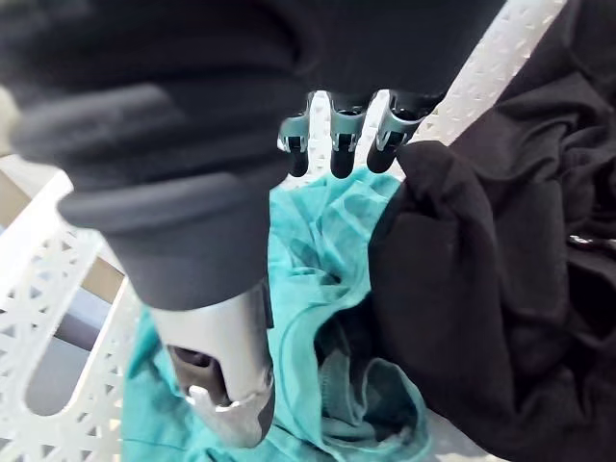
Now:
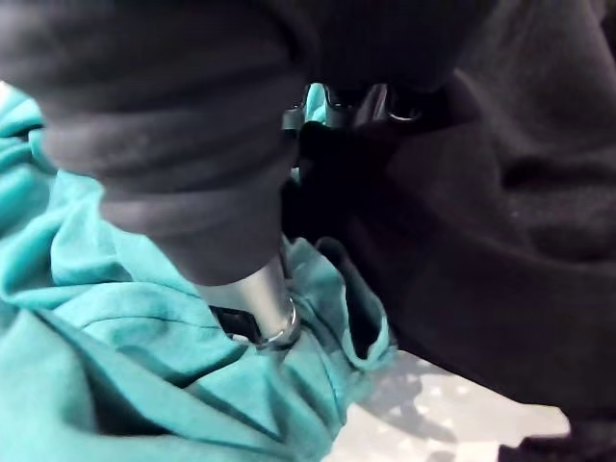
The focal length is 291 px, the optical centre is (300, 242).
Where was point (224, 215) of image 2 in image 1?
on the gripper
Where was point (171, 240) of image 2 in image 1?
on the gripper
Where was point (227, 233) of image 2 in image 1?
on the gripper
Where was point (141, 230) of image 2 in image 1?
on the gripper
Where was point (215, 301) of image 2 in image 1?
on the gripper
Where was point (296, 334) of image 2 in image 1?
on the gripper
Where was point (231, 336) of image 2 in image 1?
on the gripper
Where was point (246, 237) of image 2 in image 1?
on the gripper
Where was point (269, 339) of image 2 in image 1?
on the gripper
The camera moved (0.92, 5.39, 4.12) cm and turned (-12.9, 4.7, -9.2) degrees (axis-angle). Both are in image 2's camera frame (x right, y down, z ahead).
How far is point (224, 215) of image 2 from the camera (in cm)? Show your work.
Match in image 1: it moves with the camera, so can't triangulate
Depth by eye ≈ 6.3 cm
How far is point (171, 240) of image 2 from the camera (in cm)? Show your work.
Match in image 1: it moves with the camera, so can't triangulate
Depth by eye ≈ 6.5 cm
